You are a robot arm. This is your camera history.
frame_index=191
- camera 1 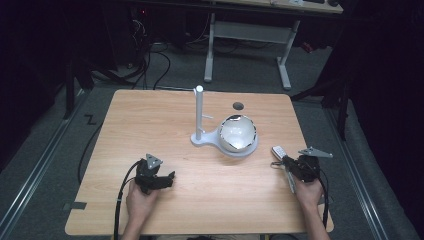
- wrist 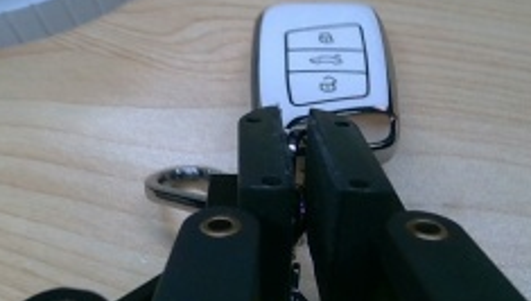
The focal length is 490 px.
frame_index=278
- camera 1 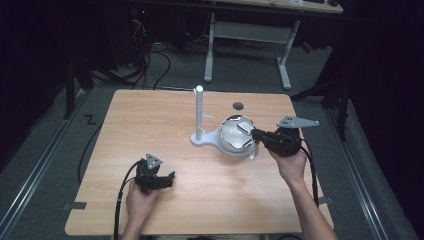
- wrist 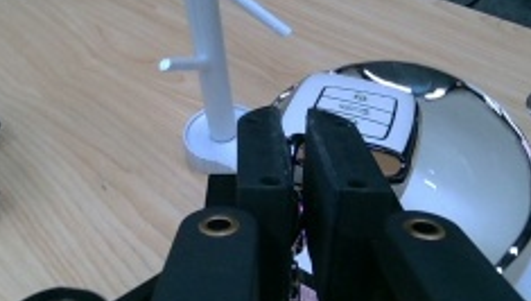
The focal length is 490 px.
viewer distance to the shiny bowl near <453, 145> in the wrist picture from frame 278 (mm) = 250
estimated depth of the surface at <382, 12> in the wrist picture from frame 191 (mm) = 173
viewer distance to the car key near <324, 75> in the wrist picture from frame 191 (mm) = 147
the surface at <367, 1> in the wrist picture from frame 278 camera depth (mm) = 482
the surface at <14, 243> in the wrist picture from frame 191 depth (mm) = 138
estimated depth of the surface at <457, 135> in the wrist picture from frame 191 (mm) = 147
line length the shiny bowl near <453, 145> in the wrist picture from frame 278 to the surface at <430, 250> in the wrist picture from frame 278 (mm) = 197
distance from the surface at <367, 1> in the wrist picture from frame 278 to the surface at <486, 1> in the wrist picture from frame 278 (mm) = 1301
